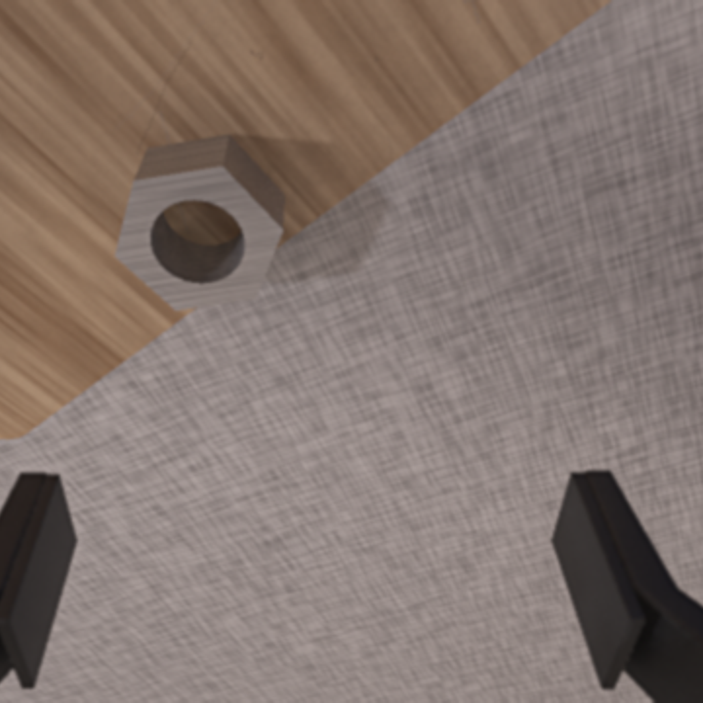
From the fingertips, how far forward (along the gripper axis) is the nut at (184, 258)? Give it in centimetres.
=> 9.4
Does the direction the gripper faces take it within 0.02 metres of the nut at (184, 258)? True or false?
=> False.
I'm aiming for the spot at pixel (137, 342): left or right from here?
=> left
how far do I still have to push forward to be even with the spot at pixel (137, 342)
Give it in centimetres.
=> 10.5
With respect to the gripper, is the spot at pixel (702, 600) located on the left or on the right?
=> right
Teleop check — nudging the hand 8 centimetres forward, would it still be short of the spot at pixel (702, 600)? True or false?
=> True.
